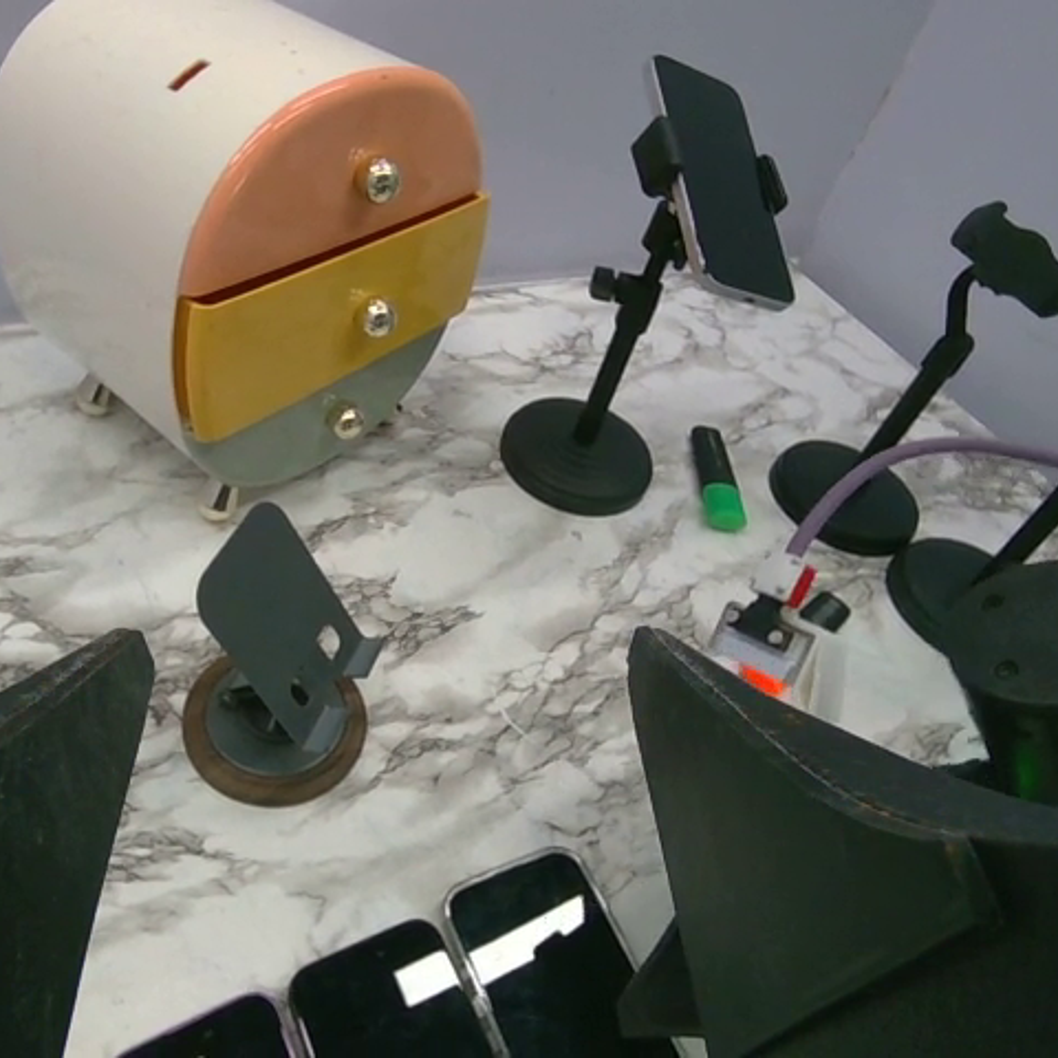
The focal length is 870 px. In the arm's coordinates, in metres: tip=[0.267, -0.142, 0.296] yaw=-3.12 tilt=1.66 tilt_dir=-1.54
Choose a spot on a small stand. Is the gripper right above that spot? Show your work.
Small stand: pixel (300, 715)
Spot straight below the gripper: below the picture
Gap right in the picture ≈ -0.010 m
Gap up in the picture ≈ 0.124 m
Picture right, in the arm's axes = (cos(yaw), sin(yaw)) = (cos(-3.12), sin(-3.12)) = (-1.000, -0.022)
Picture up, in the arm's axes = (-sin(yaw), cos(yaw)) = (0.022, -1.000)
Move = gap right × picture right + gap up × picture up = -0.010 × (-1.000, -0.022) + 0.124 × (0.022, -1.000) = (0.013, -0.124) m
New position = tip + move = (0.267, -0.142) + (0.013, -0.124) = (0.280, -0.266) m
Distance to move = √(0.013² + (-0.124)²) = 0.125 m
Lined up (within 0.02 m)? 0.125 ≥ 0.02, so no
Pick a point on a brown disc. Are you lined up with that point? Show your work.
Brown disc: pixel (267, 792)
Spot straight below the gripper: below the picture
Gap right in the picture ≈ -0.020 m
Gap up in the picture ≈ 0.116 m
Picture right, in the arm's axes = (cos(yaw), sin(yaw)) = (cos(-3.12), sin(-3.12)) = (-1.000, -0.022)
Picture up, in the arm's axes = (-sin(yaw), cos(yaw)) = (0.022, -1.000)
Move = gap right × picture right + gap up × picture up = -0.020 × (-1.000, -0.022) + 0.116 × (0.022, -1.000) = (0.023, -0.116) m
New position = tip + move = (0.267, -0.142) + (0.023, -0.116) = (0.290, -0.258) m
Distance to move = √(0.023² + (-0.116)²) = 0.118 m
Lined up (within 0.02 m)? 0.118 ≥ 0.02, so no
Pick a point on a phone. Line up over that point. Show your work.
Phone: pixel (737, 258)
Spot straight below the gripper: below the picture
Gap right in the picture ≈ 0.179 m
Gap up in the picture ≈ 0.316 m
Picture right, in the arm's axes = (cos(yaw), sin(yaw)) = (cos(-3.12), sin(-3.12)) = (-1.000, -0.022)
Picture up, in the arm's axes = (-sin(yaw), cos(yaw)) = (0.022, -1.000)
Move = gap right × picture right + gap up × picture up = 0.179 × (-1.000, -0.022) + 0.316 × (0.022, -1.000) = (-0.172, -0.320) m
New position = tip + move = (0.267, -0.142) + (-0.172, -0.320) = (0.095, -0.462) m
Distance to move = √((-0.172)² + (-0.320)²) = 0.363 m
Lined up already (within 0.02 m)? 0.363 ≥ 0.02, so no
